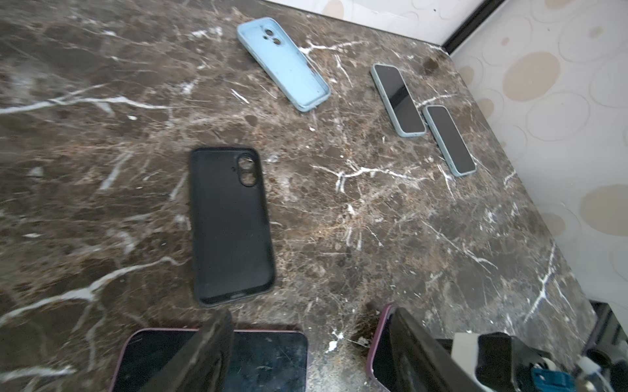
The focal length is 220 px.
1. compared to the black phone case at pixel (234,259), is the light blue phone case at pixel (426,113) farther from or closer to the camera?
farther
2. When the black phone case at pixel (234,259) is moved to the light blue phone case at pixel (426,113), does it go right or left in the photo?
right
